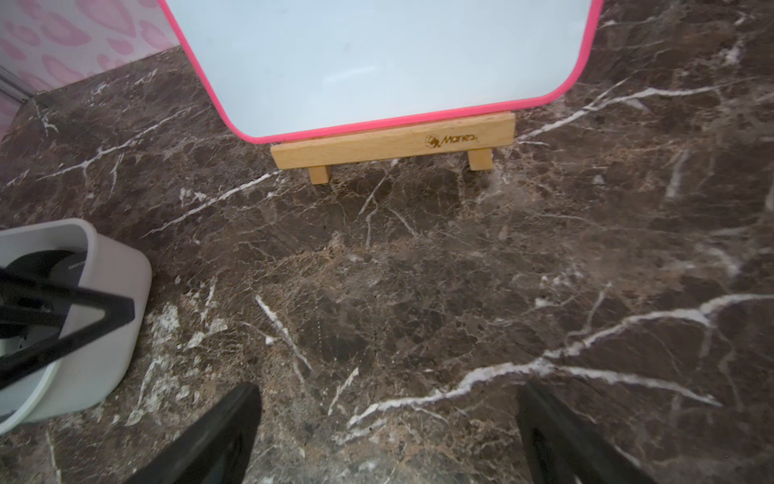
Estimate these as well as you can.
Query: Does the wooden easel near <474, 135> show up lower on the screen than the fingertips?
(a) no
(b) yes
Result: a
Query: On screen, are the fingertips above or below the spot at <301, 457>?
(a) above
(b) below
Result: a
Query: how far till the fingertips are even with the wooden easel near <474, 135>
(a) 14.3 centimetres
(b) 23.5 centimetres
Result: a
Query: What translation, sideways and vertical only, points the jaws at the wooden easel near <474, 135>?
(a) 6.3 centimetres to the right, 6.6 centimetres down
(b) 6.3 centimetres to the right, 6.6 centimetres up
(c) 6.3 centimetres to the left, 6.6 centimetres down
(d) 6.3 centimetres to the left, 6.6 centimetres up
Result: b
